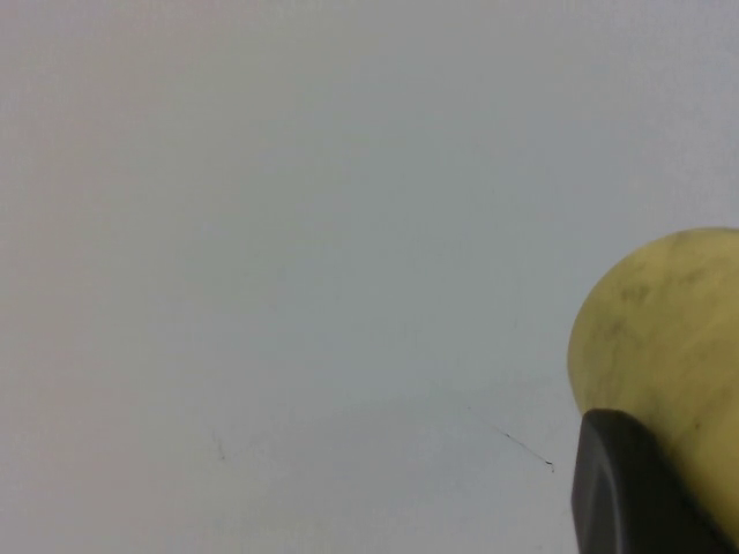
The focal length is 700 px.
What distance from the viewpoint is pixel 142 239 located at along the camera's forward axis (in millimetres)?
437

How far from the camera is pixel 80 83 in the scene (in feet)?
1.319

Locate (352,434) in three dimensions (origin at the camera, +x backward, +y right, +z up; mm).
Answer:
(-467, -12, -101)

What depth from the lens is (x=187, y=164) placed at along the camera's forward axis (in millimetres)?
427

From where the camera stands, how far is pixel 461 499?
48.3 centimetres

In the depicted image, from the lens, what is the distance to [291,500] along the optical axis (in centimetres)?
47.4

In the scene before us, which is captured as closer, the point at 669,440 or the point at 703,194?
the point at 669,440

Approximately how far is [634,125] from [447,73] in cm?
11.9

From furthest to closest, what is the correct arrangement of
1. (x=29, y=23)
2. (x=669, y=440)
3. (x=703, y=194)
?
(x=703, y=194) → (x=29, y=23) → (x=669, y=440)

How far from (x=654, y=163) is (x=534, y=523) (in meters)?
0.254

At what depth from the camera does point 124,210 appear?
16.93 inches

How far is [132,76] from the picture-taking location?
0.405m

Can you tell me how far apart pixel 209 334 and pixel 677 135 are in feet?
1.031

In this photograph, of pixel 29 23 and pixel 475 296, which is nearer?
pixel 29 23

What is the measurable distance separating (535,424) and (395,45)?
261 millimetres

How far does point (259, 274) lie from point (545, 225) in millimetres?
184

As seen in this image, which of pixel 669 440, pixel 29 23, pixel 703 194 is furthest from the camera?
pixel 703 194

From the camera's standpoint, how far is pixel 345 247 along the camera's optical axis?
1.463ft

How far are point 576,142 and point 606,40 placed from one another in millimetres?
60

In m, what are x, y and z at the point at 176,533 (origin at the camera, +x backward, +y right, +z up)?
(-0.466, -0.128, -0.165)

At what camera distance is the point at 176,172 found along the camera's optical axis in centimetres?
42.7

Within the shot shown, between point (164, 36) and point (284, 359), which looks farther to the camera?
point (284, 359)

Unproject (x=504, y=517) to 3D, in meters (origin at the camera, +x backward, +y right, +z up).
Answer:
(-0.488, 0.092, -0.162)
